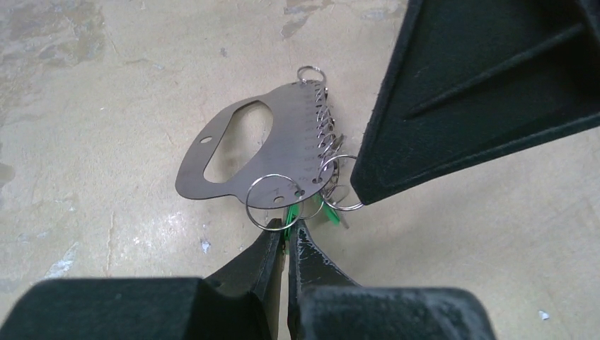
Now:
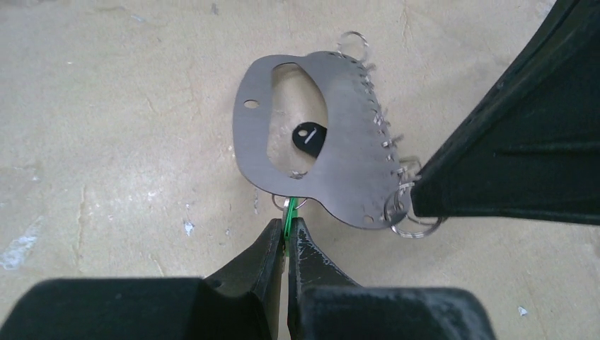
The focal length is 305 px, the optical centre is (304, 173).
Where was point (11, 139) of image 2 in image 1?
[54, 176]
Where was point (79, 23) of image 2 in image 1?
[110, 75]
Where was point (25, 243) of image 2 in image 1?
[63, 266]
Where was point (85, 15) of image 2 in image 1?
[115, 68]
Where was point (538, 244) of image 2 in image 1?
[552, 245]
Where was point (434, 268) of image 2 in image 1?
[444, 274]
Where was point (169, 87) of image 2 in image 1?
[185, 122]
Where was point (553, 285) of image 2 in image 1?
[574, 287]
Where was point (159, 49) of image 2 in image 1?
[176, 91]
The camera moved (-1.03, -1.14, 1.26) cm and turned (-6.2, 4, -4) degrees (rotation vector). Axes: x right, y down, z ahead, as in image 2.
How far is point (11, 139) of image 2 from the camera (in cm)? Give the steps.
Same point in image 1: (54, 176)
Lens distortion: small
Without the rotation = (54, 176) rotated by (6.2, -4, 4) degrees = (15, 122)
Shift in y = 122 - 139 = -17 px
Pixels from centre = 122 - 173 = -51 px
Depth = (focal length × move down - pixels from centre × move ahead) / shift = (305 × (-1.14) - (-51) × 1.26) / (-17) = (-347.7 - (-64.26)) / (-17) = -283.44 / (-17) = 16.7 cm
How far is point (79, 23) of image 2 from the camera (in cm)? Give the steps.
Same point in image 1: (110, 75)
Lens distortion: small
Without the rotation = (110, 75) rotated by (6.2, -4, 4) degrees = (78, 15)
Shift in y = 15 - 23 = -8 px, too small to triangulate
Estimated depth ≈ 20.0 cm
